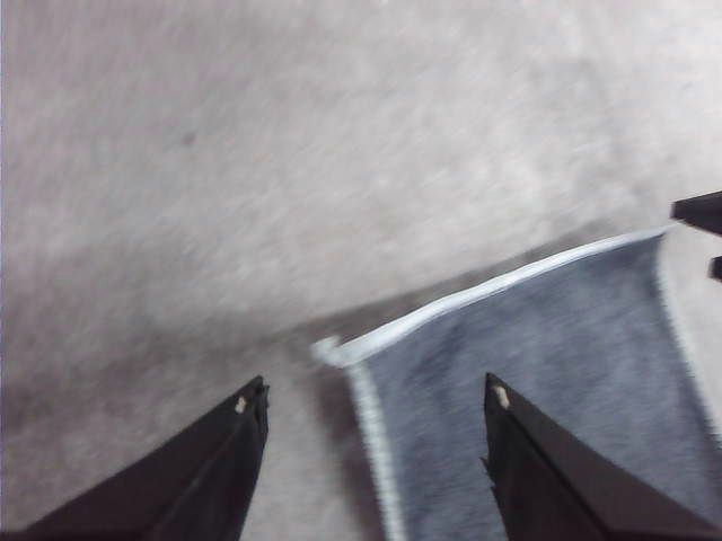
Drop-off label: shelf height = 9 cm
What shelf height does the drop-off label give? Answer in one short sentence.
The label gives a shelf height of 9 cm.
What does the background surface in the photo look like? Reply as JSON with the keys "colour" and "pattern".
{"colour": "greyish brown", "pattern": "mottled"}
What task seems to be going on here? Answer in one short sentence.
A gripper seems to be getting ready to pick up or fold a cloth.
depth from camera for the point at (x=454, y=132)
Reply in plain English.
It's 24.7 centimetres away.
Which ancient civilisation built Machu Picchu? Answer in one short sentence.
Machu Picchu was built by the Inca.
I'd like the distance from the camera to the cloth at (x=530, y=373). Reply in plain English.
Looks like 23.1 centimetres.
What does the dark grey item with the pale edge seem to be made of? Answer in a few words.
Soft fabric.
Would the point at (x=663, y=489) be farther from the viewpoint than the point at (x=119, y=240)? Write 1 for yes and 0 for no.
1
between the point at (x=612, y=193) and the point at (x=336, y=431) which is further from camera
Reply in plain English.
The point at (x=612, y=193) is the farther one.
